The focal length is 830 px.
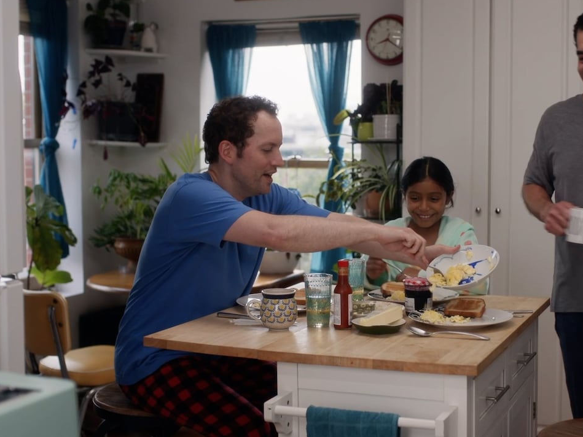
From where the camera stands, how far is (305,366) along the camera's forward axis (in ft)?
6.61

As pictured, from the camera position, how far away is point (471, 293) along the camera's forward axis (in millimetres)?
2847

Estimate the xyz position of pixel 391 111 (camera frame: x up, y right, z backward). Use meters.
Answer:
(0.55, 0.51, -4.26)

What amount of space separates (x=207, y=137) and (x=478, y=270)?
90 cm

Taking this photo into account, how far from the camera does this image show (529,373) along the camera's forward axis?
257cm

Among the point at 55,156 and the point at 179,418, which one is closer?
the point at 179,418

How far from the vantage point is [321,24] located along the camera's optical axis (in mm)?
4758

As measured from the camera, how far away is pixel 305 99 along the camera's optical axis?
16.2 feet

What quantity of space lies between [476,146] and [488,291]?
3.28ft

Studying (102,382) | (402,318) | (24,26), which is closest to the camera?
(402,318)

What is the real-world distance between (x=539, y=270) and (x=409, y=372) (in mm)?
2035

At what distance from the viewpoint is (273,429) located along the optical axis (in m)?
2.30

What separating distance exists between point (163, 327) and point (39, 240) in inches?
77.7

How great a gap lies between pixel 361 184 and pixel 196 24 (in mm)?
1538

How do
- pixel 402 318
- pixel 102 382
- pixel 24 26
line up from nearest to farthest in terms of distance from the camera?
pixel 402 318, pixel 102 382, pixel 24 26

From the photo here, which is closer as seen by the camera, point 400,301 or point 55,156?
point 400,301

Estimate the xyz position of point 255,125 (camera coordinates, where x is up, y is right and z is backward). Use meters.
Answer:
(0.28, -0.11, -2.49)

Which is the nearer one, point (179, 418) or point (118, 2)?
point (179, 418)

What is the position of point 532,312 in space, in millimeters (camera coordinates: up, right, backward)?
(-282, 723, -2441)

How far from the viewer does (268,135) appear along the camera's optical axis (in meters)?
2.51

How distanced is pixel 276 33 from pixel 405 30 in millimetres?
1206

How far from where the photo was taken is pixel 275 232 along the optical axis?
7.39 feet

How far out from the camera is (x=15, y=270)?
5.41ft
